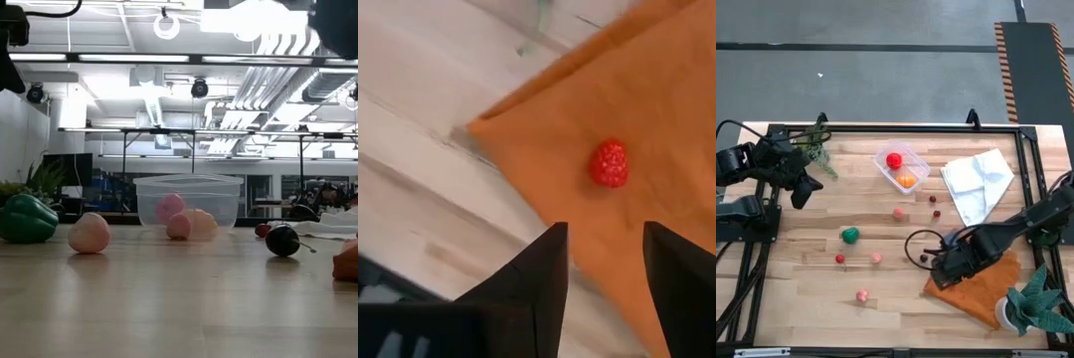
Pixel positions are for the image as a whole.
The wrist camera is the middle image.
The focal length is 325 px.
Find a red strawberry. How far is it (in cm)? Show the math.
Position in the image: (610, 163)
Edges: (608, 139), (608, 187)
Size in pixels = 187 - 139 = 48 px
Physical size ≈ 2.8 cm
Distance = focal length × physical size / size in pixels = 325 × 2.8 / 48 = 19.0 cm
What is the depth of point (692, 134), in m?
0.180
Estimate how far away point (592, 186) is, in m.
0.203
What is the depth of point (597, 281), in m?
0.238
